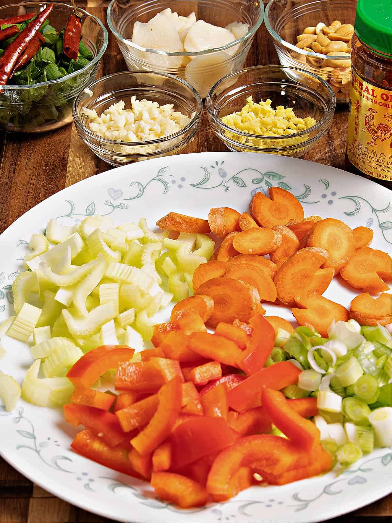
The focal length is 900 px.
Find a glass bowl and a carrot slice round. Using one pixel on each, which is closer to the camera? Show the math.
Glass bowl: at (279, 93), depth ~ 67.8 cm
Carrot slice round: at (318, 312), depth ~ 52.9 cm
Compare the depths: 52.9 < 67.8
Closer to the camera: carrot slice round
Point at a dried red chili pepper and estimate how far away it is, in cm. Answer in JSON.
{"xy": [72, 37], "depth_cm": 66.9}
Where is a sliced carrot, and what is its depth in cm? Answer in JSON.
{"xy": [229, 299], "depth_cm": 52.9}
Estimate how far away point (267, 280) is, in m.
0.54
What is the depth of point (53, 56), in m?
0.67
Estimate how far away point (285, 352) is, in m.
0.50
